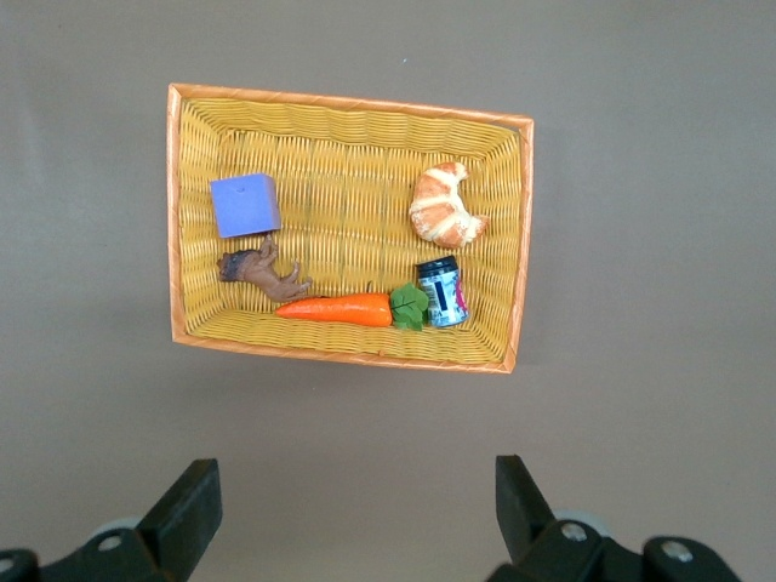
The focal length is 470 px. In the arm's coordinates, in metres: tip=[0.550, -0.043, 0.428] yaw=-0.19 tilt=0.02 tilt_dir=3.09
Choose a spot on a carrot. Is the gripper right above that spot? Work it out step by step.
Carrot: pixel (361, 308)
Going straight down, the gripper lands at: (386, 304)
Gap right in the image ≈ -0.029 m
Gap up in the image ≈ -0.004 m
Image right, in the arm's axes = (cos(yaw), sin(yaw)) = (cos(-0.19), sin(-0.19)) = (0.982, -0.189)
Image up, in the arm's axes = (-sin(yaw), cos(yaw)) = (0.189, 0.982)
Move = gap right · image right + gap up · image up = -0.029 · (0.982, -0.189) + (-0.004) · (0.189, 0.982) = (-0.029, 0.002) m
New position = tip + move = (0.550, -0.043) + (-0.029, 0.002) = (0.521, -0.041) m
Distance to move = √((-0.029)² + 0.002²) = 0.029 m
Lined up (within 0.02 m)? 0.029 ≥ 0.02, so no
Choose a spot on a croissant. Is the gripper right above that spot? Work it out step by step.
Croissant: pixel (440, 217)
Going straight down, the gripper lands at: (386, 304)
Gap right in the image ≈ 0.061 m
Gap up in the image ≈ 0.099 m
Image right, in the arm's axes = (cos(yaw), sin(yaw)) = (cos(-0.19), sin(-0.19)) = (0.982, -0.189)
Image up, in the arm's axes = (-sin(yaw), cos(yaw)) = (0.189, 0.982)
Move = gap right · image right + gap up · image up = 0.061 · (0.982, -0.189) + 0.099 · (0.189, 0.982) = (0.079, 0.086) m
New position = tip + move = (0.550, -0.043) + (0.079, 0.086) = (0.629, 0.043) m
Distance to move = √(0.079² + 0.086²) = 0.117 m
Lined up (within 0.02 m)? 0.117 ≥ 0.02, so no
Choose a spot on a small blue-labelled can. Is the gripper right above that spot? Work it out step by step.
Small blue-labelled can: pixel (438, 275)
Going straight down, the gripper lands at: (386, 304)
Gap right in the image ≈ 0.060 m
Gap up in the image ≈ 0.034 m
Image right, in the arm's axes = (cos(yaw), sin(yaw)) = (cos(-0.19), sin(-0.19)) = (0.982, -0.189)
Image up, in the arm's axes = (-sin(yaw), cos(yaw)) = (0.189, 0.982)
Move = gap right · image right + gap up · image up = 0.060 · (0.982, -0.189) + 0.034 · (0.189, 0.982) = (0.065, 0.022) m
New position = tip + move = (0.550, -0.043) + (0.065, 0.022) = (0.615, -0.021) m
Distance to move = √(0.065² + 0.022²) = 0.069 m
Lined up (within 0.02 m)? 0.069 ≥ 0.02, so no
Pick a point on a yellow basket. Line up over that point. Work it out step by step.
Yellow basket: pixel (346, 158)
Going straight down, the gripper lands at: (386, 304)
Gap right in the image ≈ -0.046 m
Gap up in the image ≈ 0.170 m
Image right, in the arm's axes = (cos(yaw), sin(yaw)) = (cos(-0.19), sin(-0.19)) = (0.982, -0.189)
Image up, in the arm's axes = (-sin(yaw), cos(yaw)) = (0.189, 0.982)
Move = gap right · image right + gap up · image up = -0.046 · (0.982, -0.189) + 0.170 · (0.189, 0.982) = (-0.013, 0.176) m
New position = tip + move = (0.550, -0.043) + (-0.013, 0.176) = (0.537, 0.133) m
Distance to move = √((-0.013)² + 0.176²) = 0.176 m
Lined up already (within 0.02 m)? 0.176 ≥ 0.02, so no
